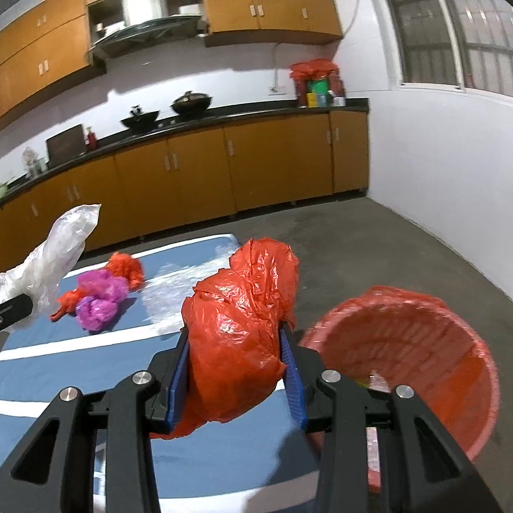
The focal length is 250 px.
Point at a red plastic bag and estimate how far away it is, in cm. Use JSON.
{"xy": [233, 313], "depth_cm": 10.3}
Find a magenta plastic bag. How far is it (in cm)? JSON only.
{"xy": [95, 313], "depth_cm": 35.4}
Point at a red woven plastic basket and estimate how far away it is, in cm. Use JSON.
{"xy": [404, 337], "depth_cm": 32.4}
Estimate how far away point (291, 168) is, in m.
1.69
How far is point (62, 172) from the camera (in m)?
1.36
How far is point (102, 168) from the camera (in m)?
1.43
